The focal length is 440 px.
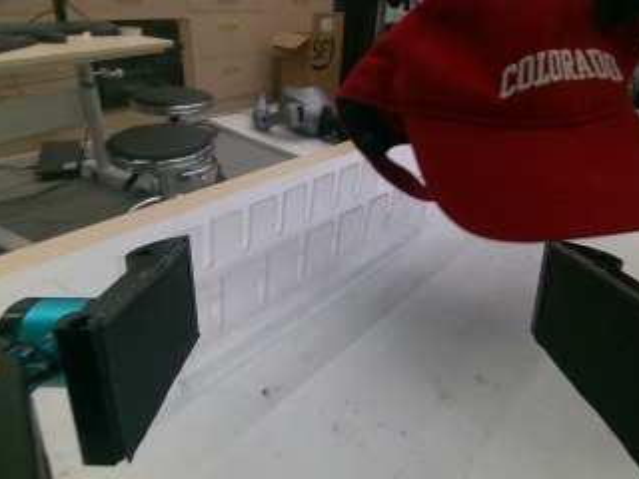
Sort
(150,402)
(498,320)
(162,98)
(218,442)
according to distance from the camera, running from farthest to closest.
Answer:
(162,98) > (498,320) > (218,442) > (150,402)

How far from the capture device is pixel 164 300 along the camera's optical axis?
0.085m

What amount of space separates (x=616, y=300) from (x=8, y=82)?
2240mm

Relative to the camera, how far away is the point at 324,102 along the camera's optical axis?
8.470 feet

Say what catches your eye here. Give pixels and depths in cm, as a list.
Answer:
- cap (538, 120): 25.2 cm

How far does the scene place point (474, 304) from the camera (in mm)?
367

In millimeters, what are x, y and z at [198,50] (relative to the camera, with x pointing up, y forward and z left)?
(1211, 2774, 775)

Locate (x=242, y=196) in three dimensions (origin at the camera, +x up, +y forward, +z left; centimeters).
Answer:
(5.2, 52.5, 9.3)

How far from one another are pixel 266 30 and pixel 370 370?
3227 mm

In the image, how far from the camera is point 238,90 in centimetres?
312.0

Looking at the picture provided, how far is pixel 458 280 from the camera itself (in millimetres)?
394

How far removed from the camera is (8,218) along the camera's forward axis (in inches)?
67.92

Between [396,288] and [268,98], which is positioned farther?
[268,98]

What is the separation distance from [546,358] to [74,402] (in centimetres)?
33.0

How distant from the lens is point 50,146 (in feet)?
7.425

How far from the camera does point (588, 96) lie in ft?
0.825

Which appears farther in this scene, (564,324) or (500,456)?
(500,456)

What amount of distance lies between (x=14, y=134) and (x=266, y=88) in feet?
6.354
